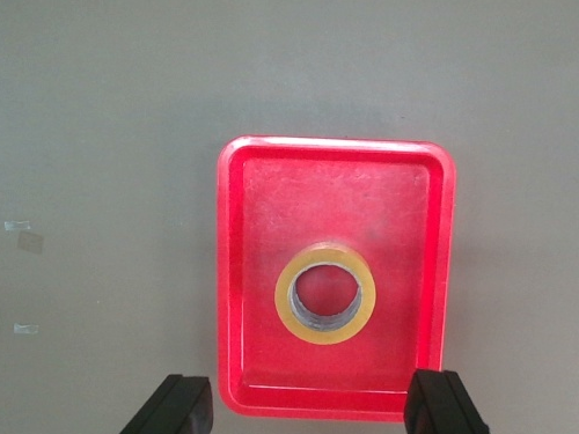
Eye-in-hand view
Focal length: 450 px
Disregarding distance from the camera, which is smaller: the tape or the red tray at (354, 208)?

The tape.

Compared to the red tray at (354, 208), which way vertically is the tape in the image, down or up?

Down.

